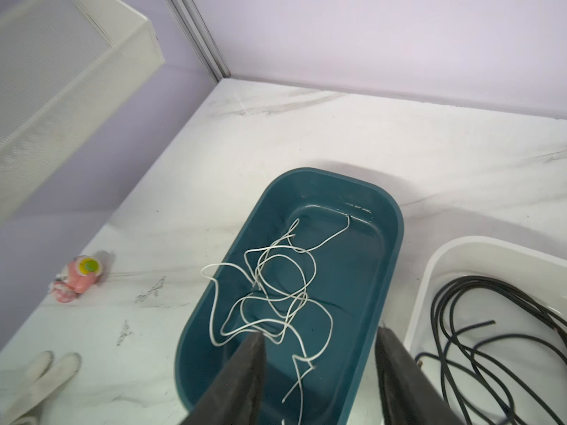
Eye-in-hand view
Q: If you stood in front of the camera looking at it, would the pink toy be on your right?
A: yes
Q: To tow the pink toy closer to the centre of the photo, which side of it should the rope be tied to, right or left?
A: right
